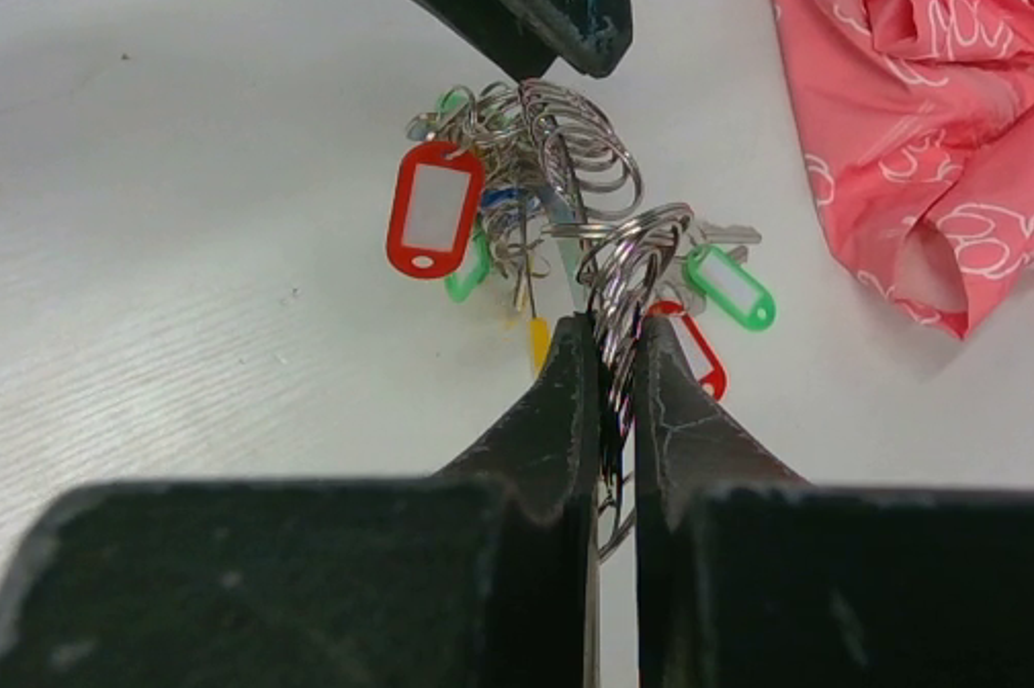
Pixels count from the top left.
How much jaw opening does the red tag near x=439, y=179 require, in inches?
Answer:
0.8
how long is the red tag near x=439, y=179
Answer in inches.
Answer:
1.5
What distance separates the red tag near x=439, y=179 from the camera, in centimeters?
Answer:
20.5
